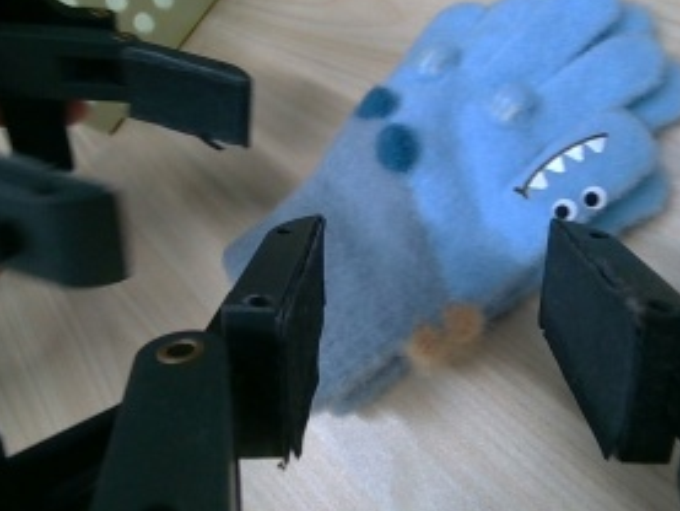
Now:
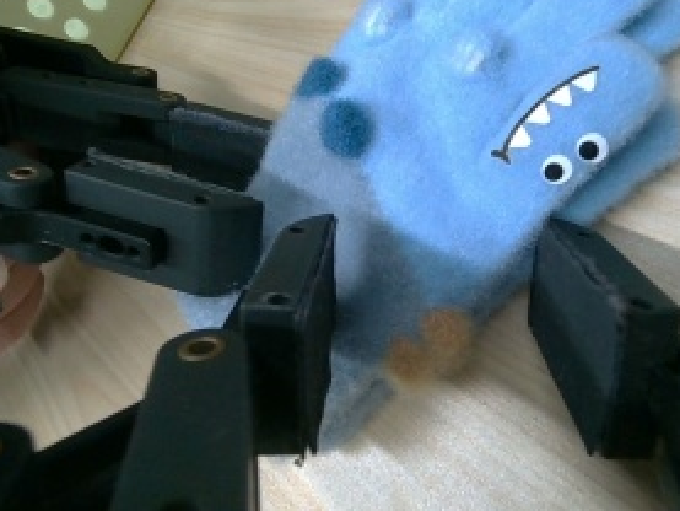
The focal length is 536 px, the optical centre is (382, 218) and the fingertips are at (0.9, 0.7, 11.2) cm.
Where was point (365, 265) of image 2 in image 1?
[399, 262]
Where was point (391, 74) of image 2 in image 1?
[439, 109]
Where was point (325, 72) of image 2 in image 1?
[383, 99]
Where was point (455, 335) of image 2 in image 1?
[471, 327]
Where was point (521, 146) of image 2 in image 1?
[539, 187]
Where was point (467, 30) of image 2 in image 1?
[505, 85]
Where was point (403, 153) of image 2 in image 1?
[444, 175]
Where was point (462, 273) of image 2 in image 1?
[482, 278]
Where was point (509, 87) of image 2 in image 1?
[534, 137]
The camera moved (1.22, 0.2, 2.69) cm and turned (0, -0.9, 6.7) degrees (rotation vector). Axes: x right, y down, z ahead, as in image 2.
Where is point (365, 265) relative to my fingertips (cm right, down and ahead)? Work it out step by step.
In image 1: (399, 262)
Lens distortion: small
Corrected for the turn = (399, 262) rotated by (0, 0.9, -6.7) degrees = (412, 259)
Shift in x = 412 − 365 = 47 px
Pixels from centre = 412 − 382 = 30 px
Depth = (focal length × move right − pixels from centre × move ahead) ÷ shift = (536 × 1.22 − 30 × 2.69) ÷ 47 = (653.92 − 80.7) ÷ 47 = 573.22 ÷ 47 = 12.2 cm
Right of the camera = (x − centre x) × depth ÷ focal length = (365 − 382) × 12.2 ÷ 536 = -0.4 cm
Down from the camera = (y − centre y) × depth ÷ focal length = (265 − 218) × 12.2 ÷ 536 = 1.1 cm
From the fingertips = (right, down, depth) − fingertips = (-0.4, 1.1, 12.2) − (0.9, 0.7, 11.2) = (-1.3, 0.4, 1.0) cm
Between the fingers? maybe
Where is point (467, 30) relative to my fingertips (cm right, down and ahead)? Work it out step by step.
In image 1: (505, 85)
Lens distortion: small
Corrected for the turn = (505, 85) rotated by (0, 0.9, -6.7) degrees = (497, 71)
Shift in y = 71 − 30 = 41 px
Pixels from centre = 71 − 218 = -147 px
Depth = (focal length × move down − pixels from centre × move ahead) ÷ shift = (536 × 0.2 − (-147) × 2.69) ÷ 41 = (107.2 − (-395.43)) ÷ 41 = 502.63 ÷ 41 = 12.3 cm
Right of the camera = (x − centre x) × depth ÷ focal length = (467 − 382) × 12.3 ÷ 536 = 2.0 cm
Down from the camera = (y − centre y) × depth ÷ focal length = (30 − 218) × 12.3 ÷ 536 = -4.3 cm
From the fingertips = (right, down, depth) − fingertips = (2.0, -4.3, 12.3) − (0.9, 0.7, 11.2) = (1.1, -5.0, 1.1) cm
Between the fingers? no
